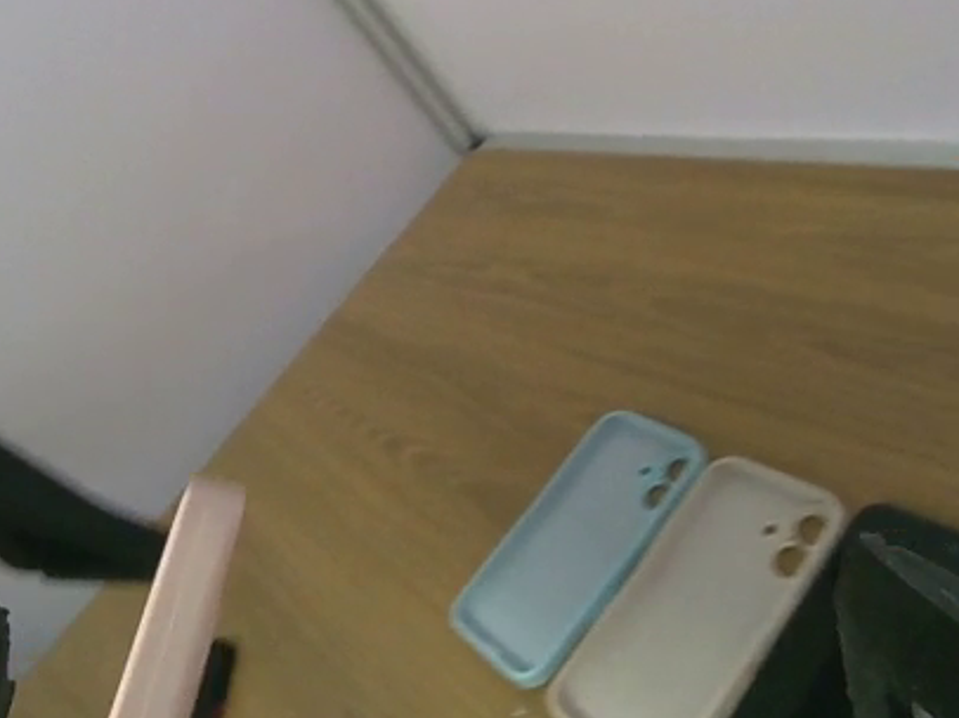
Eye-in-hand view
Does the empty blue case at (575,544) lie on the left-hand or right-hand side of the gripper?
right
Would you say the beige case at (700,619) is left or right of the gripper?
right
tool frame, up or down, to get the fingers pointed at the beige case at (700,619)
down
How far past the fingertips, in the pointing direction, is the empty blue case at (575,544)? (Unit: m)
0.308
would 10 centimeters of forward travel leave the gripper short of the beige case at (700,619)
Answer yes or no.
Yes
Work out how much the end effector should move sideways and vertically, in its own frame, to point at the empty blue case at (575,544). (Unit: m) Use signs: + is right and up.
[0.082, -0.267]
